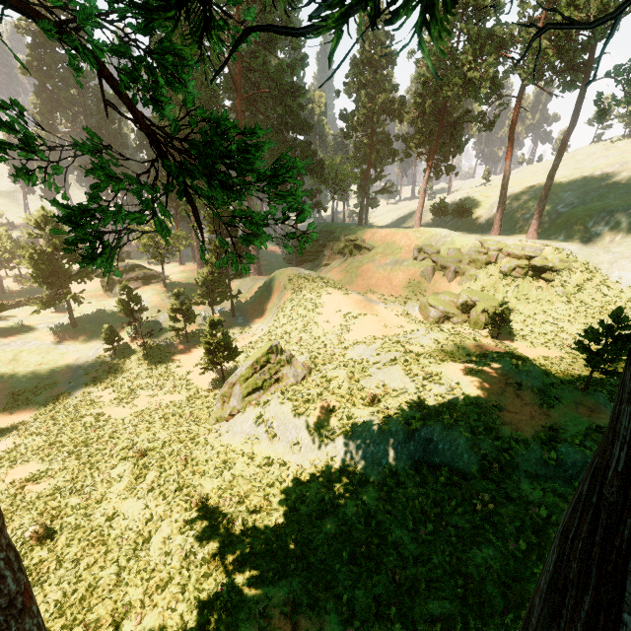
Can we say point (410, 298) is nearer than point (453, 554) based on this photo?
No

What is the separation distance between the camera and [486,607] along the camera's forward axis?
768 cm

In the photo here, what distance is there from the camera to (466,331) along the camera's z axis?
97.5ft

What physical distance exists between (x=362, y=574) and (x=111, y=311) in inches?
1773

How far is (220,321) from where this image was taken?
25.4m

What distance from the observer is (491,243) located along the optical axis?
3350 cm

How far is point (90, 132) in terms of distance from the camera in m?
3.61

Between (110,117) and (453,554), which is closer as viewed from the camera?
(453,554)

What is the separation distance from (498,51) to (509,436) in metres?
44.9

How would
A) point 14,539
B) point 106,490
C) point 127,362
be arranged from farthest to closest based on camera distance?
point 127,362 > point 106,490 > point 14,539

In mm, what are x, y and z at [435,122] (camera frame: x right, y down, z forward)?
(16255, -26156, 42812)

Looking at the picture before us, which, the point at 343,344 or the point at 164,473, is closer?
the point at 164,473

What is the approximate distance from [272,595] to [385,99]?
54.5 m

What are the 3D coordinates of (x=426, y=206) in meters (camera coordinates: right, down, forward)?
(24.15, -23.72, 68.69)

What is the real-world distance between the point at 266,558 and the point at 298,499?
2.47 meters

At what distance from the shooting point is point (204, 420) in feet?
65.2

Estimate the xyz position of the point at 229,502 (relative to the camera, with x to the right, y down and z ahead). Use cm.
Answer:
(-342, 741, 1252)

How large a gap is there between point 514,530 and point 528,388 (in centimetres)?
671

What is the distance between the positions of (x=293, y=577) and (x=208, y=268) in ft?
104

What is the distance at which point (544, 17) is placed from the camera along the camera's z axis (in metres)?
34.9

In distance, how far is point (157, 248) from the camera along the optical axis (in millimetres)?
44656

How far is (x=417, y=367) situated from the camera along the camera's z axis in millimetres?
16641

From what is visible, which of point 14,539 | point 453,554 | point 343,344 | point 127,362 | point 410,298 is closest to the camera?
point 453,554
